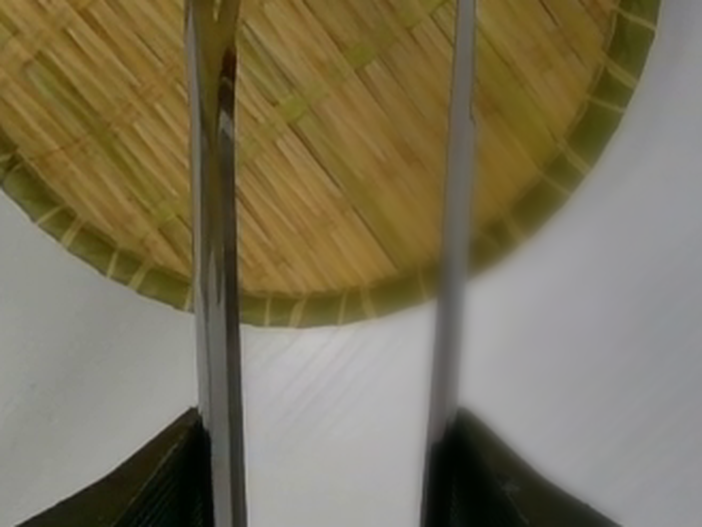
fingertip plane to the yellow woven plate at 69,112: 9.8 cm
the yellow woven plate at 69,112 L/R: Left
